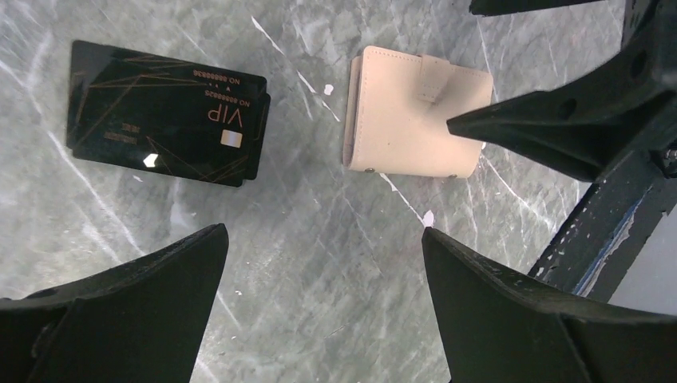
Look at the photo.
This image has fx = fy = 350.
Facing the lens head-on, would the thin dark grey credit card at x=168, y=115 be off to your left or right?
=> right
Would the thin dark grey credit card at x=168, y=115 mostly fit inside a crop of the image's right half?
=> no
